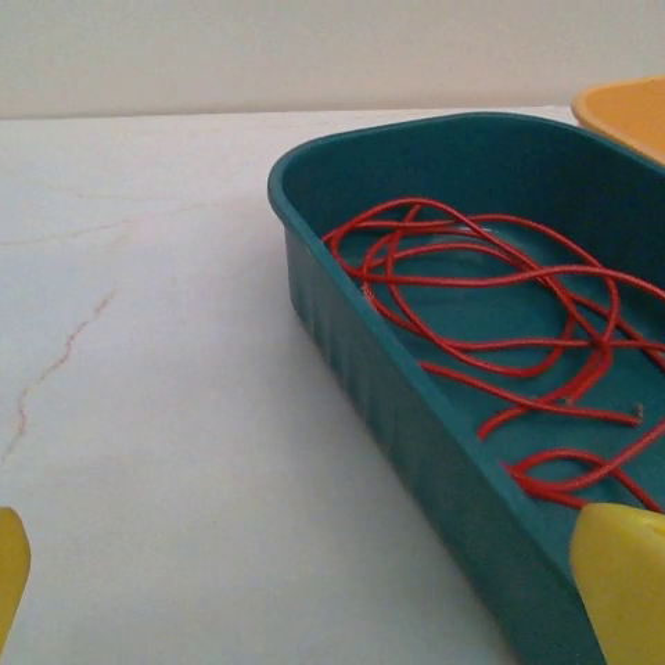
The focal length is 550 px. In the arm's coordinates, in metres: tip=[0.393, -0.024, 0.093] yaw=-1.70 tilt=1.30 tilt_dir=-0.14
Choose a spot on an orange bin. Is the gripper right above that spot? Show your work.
Orange bin: at (662, 125)
Going straight down, the gripper lands: below the picture
Gap right in the picture ~ 0.226 m
Gap up in the picture ~ 0.284 m
Picture right, in the arm's axes = (cos(yaw), sin(yaw)) = (cos(-1.70), sin(-1.70)) = (-0.129, -0.992)
Picture up, in the arm's axes = (-sin(yaw), cos(yaw)) = (0.992, -0.129)
Move = gap right * picture right + gap up * picture up = 0.226 * (-0.129, -0.992) + 0.284 * (0.992, -0.129) = (0.253, -0.261) m
Target = tip + move = (0.393, -0.024) + (0.253, -0.261) = (0.646, -0.285) m
Distance to move = sqrt(0.253**2 + (-0.261)**2) = 0.363 m
Lined up (within 0.02 m)? 0.363 >= 0.02, so no
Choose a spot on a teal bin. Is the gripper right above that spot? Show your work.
Teal bin: at (398, 402)
Going straight down, the gripper lands: below the picture
Gap right in the picture ~ 0.032 m
Gap up in the picture ~ 0.059 m
Picture right, in the arm's axes = (cos(yaw), sin(yaw)) = (cos(-1.70), sin(-1.70)) = (-0.129, -0.992)
Picture up, in the arm's axes = (-sin(yaw), cos(yaw)) = (0.992, -0.129)
Move = gap right * picture right + gap up * picture up = 0.032 * (-0.129, -0.992) + 0.059 * (0.992, -0.129) = (0.054, -0.039) m
Target = tip + move = (0.393, -0.024) + (0.054, -0.039) = (0.447, -0.063) m
Distance to move = sqrt(0.054**2 + (-0.039)**2) = 0.067 m
Lined up (within 0.02 m)? 0.067 >= 0.02, so no
